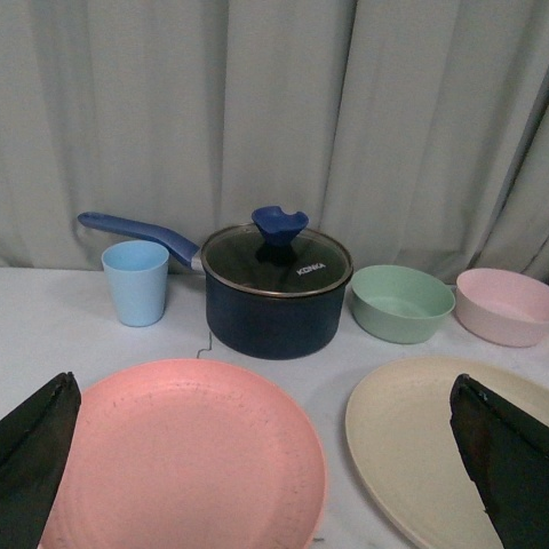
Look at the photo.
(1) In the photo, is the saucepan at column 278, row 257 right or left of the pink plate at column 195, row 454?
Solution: right
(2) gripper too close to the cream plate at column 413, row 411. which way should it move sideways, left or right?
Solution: left
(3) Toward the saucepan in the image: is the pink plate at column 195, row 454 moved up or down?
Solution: up
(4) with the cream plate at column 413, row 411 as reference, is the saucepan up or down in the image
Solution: up
